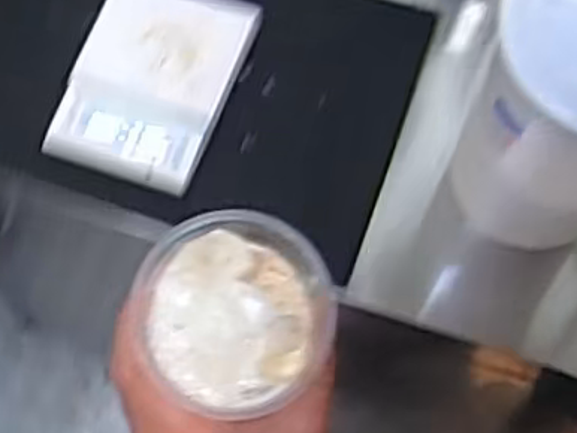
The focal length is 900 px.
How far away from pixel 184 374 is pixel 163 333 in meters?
0.021

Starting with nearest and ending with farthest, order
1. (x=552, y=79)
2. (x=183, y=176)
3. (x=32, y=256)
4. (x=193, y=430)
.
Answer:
(x=193, y=430), (x=552, y=79), (x=183, y=176), (x=32, y=256)

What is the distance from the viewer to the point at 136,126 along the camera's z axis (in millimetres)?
790

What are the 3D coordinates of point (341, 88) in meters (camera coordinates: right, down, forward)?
(0.049, -0.118, 0.852)

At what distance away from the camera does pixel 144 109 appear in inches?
31.29

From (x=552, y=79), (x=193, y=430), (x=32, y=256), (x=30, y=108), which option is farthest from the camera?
(x=32, y=256)

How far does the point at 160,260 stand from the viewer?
1.384 feet

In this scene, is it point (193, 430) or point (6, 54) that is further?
point (6, 54)

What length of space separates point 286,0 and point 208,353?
0.507 metres

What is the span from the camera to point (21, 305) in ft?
4.609

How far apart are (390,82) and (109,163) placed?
0.896 ft

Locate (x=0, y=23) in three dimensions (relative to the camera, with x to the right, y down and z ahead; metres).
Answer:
(-0.281, -0.188, 0.885)

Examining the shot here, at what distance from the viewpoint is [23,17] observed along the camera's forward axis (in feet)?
2.915

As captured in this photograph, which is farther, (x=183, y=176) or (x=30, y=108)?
(x=30, y=108)

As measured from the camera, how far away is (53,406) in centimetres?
148.7

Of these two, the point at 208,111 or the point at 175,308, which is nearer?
the point at 175,308

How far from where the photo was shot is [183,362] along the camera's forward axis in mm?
407

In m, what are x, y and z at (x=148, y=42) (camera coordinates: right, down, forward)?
(-0.125, -0.155, 0.814)

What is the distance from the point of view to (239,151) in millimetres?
834

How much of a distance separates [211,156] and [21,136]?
0.189 metres

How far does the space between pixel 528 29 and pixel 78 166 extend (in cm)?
39.8

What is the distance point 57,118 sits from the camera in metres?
0.785

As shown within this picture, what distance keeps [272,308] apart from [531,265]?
461 millimetres
